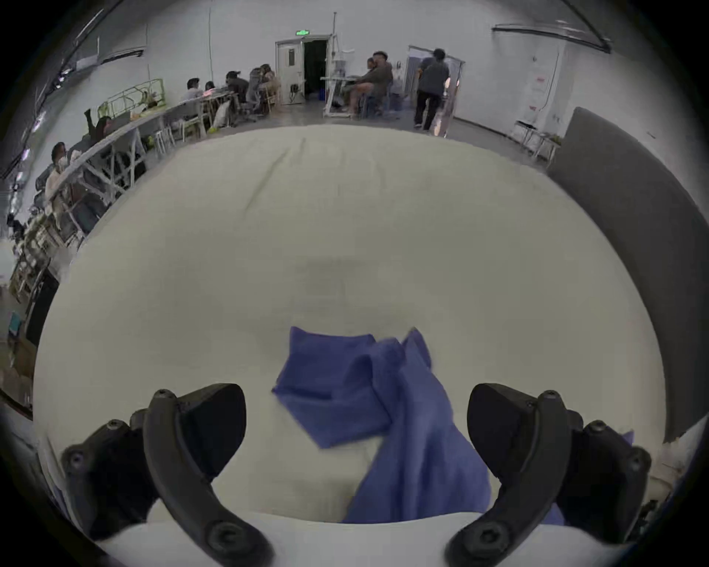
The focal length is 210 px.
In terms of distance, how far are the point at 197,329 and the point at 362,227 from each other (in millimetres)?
254

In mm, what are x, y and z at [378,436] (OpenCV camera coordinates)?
(20, 129, 147)

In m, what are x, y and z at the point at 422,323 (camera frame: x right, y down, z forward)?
(0.072, 0.042, 0.214)

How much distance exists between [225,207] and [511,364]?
1.622 feet

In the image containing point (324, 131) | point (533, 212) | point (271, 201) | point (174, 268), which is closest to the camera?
point (174, 268)

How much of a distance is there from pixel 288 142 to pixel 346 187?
0.37 m

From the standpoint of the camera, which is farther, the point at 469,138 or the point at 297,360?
the point at 469,138

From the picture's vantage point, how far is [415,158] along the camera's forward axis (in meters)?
0.50

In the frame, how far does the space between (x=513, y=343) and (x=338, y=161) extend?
496mm

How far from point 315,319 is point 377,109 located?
4.64 meters

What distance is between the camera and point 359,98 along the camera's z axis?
2.69 metres

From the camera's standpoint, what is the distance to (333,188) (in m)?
0.36

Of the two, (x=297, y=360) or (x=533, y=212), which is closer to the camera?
(x=297, y=360)

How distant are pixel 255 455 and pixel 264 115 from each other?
16.458 feet

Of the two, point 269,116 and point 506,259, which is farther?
point 269,116

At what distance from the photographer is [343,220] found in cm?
30.5

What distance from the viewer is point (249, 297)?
21.9 cm

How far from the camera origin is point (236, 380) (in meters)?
0.17

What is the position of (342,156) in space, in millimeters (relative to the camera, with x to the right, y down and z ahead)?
(-30, -321, 467)

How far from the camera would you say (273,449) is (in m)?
0.13

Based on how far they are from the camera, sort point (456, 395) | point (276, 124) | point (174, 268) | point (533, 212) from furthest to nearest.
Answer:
1. point (276, 124)
2. point (533, 212)
3. point (174, 268)
4. point (456, 395)

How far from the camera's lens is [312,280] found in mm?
238

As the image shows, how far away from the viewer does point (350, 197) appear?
1.138 feet
